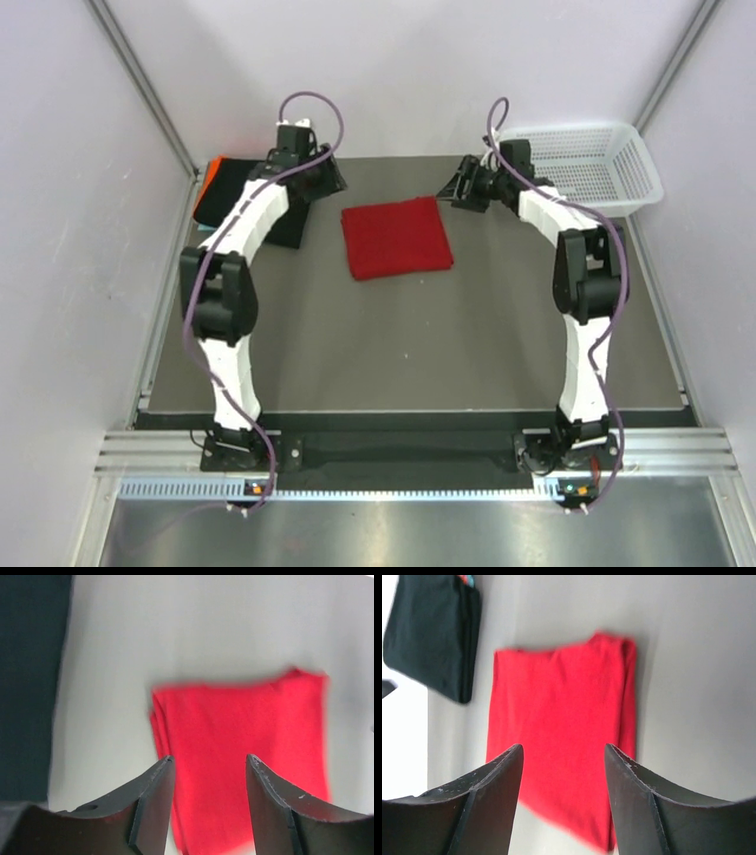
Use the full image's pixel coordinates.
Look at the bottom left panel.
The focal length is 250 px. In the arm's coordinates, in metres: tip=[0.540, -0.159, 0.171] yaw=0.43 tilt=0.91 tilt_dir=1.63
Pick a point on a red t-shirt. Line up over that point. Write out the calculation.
Red t-shirt: at (256, 719)
Where the gripper would land: (157, 741)
Error right in the picture ≈ 0.124 m
Error up in the picture ≈ 0.023 m
Picture right, in the arm's axes = (cos(yaw), sin(yaw)) = (cos(0.43), sin(0.43)) = (0.909, 0.417)
Picture up, in the arm's axes = (-sin(yaw), cos(yaw)) = (-0.417, 0.909)
Move = error right × picture right + error up × picture up = 0.124 × (0.909, 0.417) + 0.023 × (-0.417, 0.909) = (0.103, 0.073) m
New position = tip + move = (0.540, -0.159) + (0.103, 0.073) = (0.643, -0.086) m
Length of the move = √(0.103² + 0.073²) = 0.126 m
Lined up before moving (within 0.02 m)? 0.126 ≥ 0.02, so no
